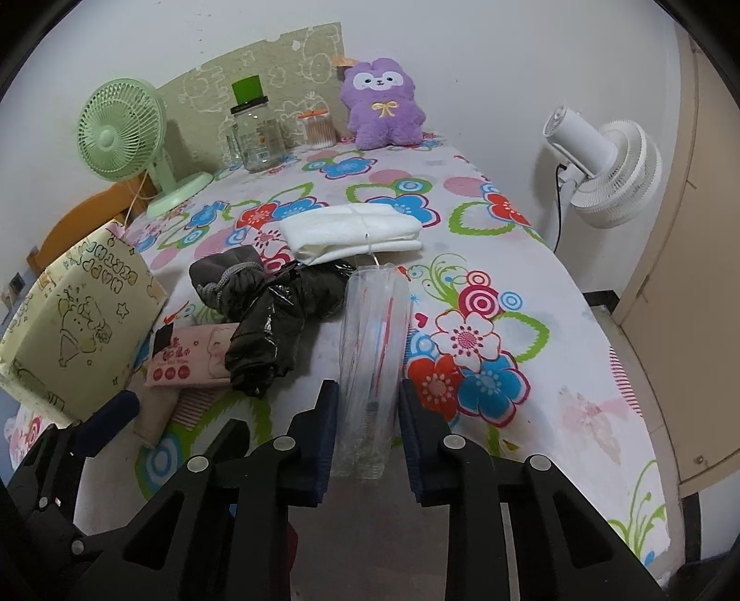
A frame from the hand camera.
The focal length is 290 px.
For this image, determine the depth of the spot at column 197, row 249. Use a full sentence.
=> The scene depth at the spot at column 197, row 249 is 285 mm.
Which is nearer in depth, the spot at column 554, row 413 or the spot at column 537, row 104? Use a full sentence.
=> Of the spot at column 554, row 413 and the spot at column 537, row 104, the camera is closer to the spot at column 554, row 413.
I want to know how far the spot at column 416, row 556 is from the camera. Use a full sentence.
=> Seen from the camera, the spot at column 416, row 556 lies at a depth of 86 mm.
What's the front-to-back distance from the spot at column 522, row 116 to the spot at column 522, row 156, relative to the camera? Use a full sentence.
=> The range offset of the spot at column 522, row 156 beyond the spot at column 522, row 116 is 80 mm.
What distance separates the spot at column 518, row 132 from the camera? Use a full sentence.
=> The spot at column 518, row 132 has a depth from the camera of 512 mm.
